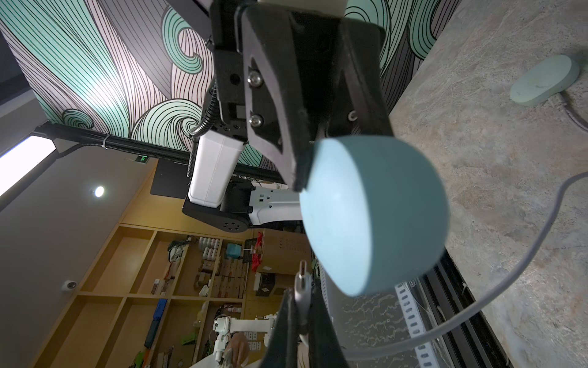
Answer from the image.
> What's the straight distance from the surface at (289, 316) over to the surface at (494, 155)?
15.8 inches
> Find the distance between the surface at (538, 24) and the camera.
11.7 inches
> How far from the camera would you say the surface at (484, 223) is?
12.4 inches
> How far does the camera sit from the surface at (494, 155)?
12.6 inches
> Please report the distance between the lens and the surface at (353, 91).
3.7 inches
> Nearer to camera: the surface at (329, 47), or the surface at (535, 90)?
The surface at (329, 47)
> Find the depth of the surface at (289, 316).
3.0 inches
